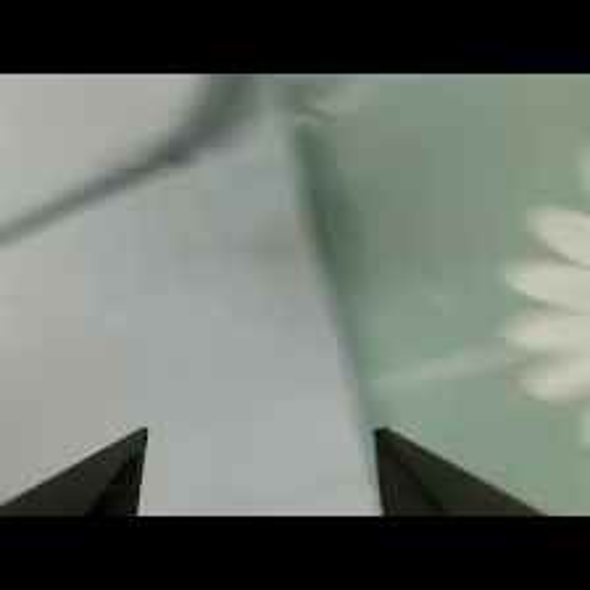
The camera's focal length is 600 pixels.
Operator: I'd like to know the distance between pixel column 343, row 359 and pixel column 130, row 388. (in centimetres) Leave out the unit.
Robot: 13
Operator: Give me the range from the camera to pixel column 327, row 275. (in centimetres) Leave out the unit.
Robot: 25
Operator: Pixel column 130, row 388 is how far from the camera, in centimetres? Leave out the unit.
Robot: 33
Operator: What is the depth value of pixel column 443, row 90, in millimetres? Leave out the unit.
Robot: 207
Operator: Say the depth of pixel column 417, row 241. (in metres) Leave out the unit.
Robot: 0.23
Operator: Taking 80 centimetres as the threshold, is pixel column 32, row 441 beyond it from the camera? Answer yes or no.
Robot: No.
